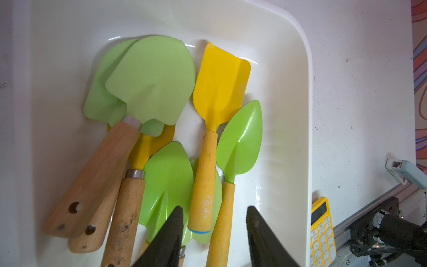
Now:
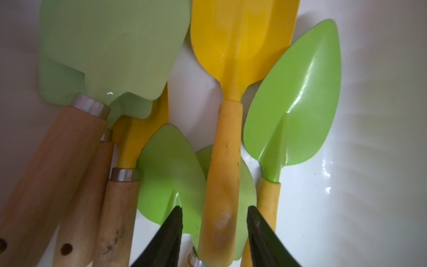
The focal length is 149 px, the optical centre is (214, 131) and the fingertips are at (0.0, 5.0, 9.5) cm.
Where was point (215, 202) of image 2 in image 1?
[203, 189]
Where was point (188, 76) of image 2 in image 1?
[186, 114]
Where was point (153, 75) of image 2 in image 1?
[170, 111]
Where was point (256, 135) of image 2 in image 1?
[222, 153]
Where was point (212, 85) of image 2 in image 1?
[199, 121]
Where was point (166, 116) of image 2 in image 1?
[171, 136]
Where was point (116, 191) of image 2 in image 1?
[133, 185]
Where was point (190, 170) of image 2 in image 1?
[183, 172]
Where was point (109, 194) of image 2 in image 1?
[127, 187]
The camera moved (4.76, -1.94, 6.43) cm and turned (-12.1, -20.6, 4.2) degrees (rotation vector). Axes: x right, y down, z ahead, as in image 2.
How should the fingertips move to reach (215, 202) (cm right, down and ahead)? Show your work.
In image 1: (203, 189)
Lens distortion: small
With the camera's turn undone = (203, 189) rotated by (12.1, 20.6, -4.2) degrees = (260, 155)
Parallax in y = 155 - 202 = -47 px
Pixels from centre = 155 - 131 = 24 px
Depth = (focal length * move down - pixels from centre * move ahead) / parallax = (149 * (-1.94) - 24 * 6.43) / (-47) = (-289.06 - 154.32) / (-47) = -443.38 / (-47) = 9.4 cm
Right of the camera ≈ 0.1 cm
Down from the camera ≈ 4.2 cm
Offset = (right, down, depth) - fingertips = (0.1, 4.2, 9.4) - (0.0, 5.0, 9.5) = (0.1, -0.8, -0.1) cm
If I closed now, would that point be between the fingertips? yes
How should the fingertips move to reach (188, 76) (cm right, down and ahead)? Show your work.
In image 1: (186, 114)
Lens distortion: small
With the camera's turn undone = (186, 114) rotated by (12.1, 20.6, -4.2) degrees = (238, 81)
Parallax in x = 238 - 188 = 50 px
Pixels from centre = 238 - 214 = 24 px
Depth = (focal length * move right - pixels from centre * move ahead) / parallax = (149 * 4.76 - 24 * 6.43) / 50 = (709.24 - 154.32) / 50 = 554.92 / 50 = 11.1 cm
Right of the camera ≈ -1.9 cm
Down from the camera ≈ -3.9 cm
Offset = (right, down, depth) - fingertips = (-1.9, -3.9, 11.1) - (0.0, 5.0, 9.5) = (-1.9, -8.9, 1.6) cm
If I closed now, would that point be between the fingertips? no
